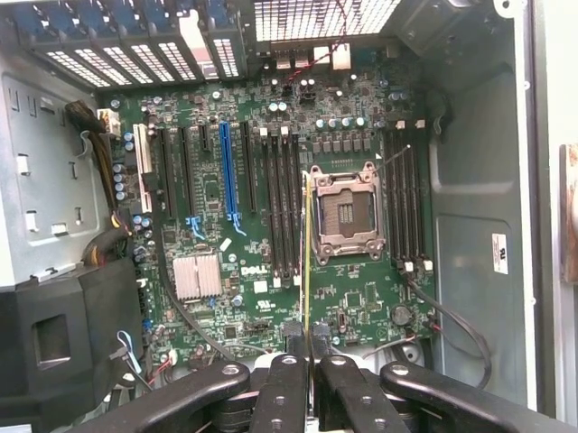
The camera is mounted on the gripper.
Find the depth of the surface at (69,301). 24.2 cm
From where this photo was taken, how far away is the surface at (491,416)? 7.8 cm
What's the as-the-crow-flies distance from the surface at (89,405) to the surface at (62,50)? 26.0 cm
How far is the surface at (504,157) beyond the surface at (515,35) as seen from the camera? 4.1 cm
